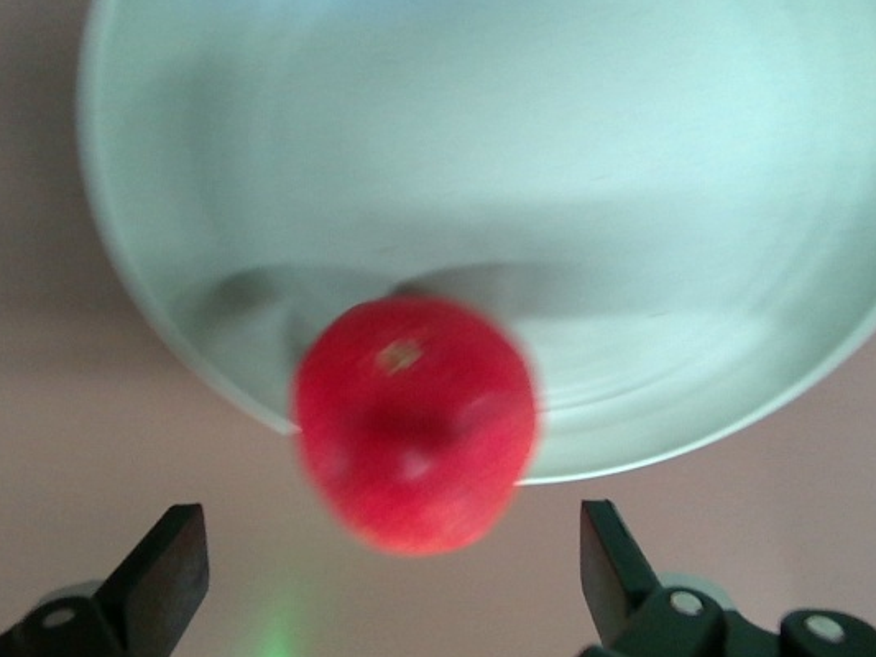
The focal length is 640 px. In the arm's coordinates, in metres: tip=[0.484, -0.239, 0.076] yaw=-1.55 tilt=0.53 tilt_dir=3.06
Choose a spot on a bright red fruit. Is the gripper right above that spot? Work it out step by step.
Bright red fruit: at (418, 424)
Where the gripper would land: (395, 499)
Offset right in the picture ~ 0.005 m
Offset up in the picture ~ 0.018 m
Picture right, in the arm's axes = (cos(yaw), sin(yaw)) = (cos(-1.55), sin(-1.55)) = (0.021, -1.000)
Picture up, in the arm's axes = (-sin(yaw), cos(yaw)) = (1.000, 0.021)
Move = offset right * picture right + offset up * picture up = 0.005 * (0.021, -1.000) + 0.018 * (1.000, 0.021) = (0.018, -0.005) m
Goal = tip + move = (0.484, -0.239) + (0.018, -0.005) = (0.502, -0.244) m
Length of the move = sqrt(0.018**2 + (-0.005)**2) = 0.019 m
Lined up (within 0.02 m)? 0.019 < 0.02, so yes
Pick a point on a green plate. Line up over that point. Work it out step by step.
Green plate: at (564, 135)
Where the gripper would land: (395, 499)
Offset right in the picture ~ 0.044 m
Offset up in the picture ~ 0.071 m
Picture right, in the arm's axes = (cos(yaw), sin(yaw)) = (cos(-1.55), sin(-1.55)) = (0.021, -1.000)
Picture up, in the arm's axes = (-sin(yaw), cos(yaw)) = (1.000, 0.021)
Move = offset right * picture right + offset up * picture up = 0.044 * (0.021, -1.000) + 0.071 * (1.000, 0.021) = (0.072, -0.043) m
Goal = tip + move = (0.484, -0.239) + (0.072, -0.043) = (0.556, -0.282) m
Length of the move = sqrt(0.072**2 + (-0.043)**2) = 0.084 m
Lined up already (within 0.02 m)? 0.084 >= 0.02, so no
